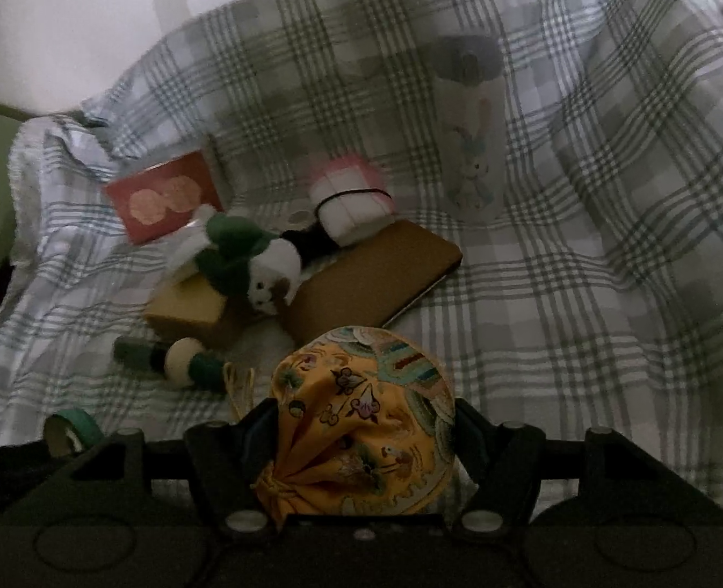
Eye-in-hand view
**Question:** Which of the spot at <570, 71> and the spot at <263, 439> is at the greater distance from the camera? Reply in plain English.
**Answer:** Looks like the spot at <570, 71>.

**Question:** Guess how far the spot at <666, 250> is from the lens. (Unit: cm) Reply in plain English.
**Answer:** The spot at <666, 250> sits about 23.1 centimeters away.

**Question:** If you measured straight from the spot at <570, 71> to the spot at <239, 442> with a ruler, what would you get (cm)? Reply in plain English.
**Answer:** Straight line: 46.6 centimeters.

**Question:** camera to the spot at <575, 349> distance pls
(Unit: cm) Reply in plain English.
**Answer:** Looks like 25.2 centimeters.

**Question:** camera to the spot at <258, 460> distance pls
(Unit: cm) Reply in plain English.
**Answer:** Its depth is about 10.4 centimeters.

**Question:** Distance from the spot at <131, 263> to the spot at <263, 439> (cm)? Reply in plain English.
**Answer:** Best guess: 41.9 centimeters.

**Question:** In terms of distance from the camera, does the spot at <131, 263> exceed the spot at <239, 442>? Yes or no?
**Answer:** yes

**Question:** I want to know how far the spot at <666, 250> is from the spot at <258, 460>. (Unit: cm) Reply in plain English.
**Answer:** It comes to 29.2 centimeters.

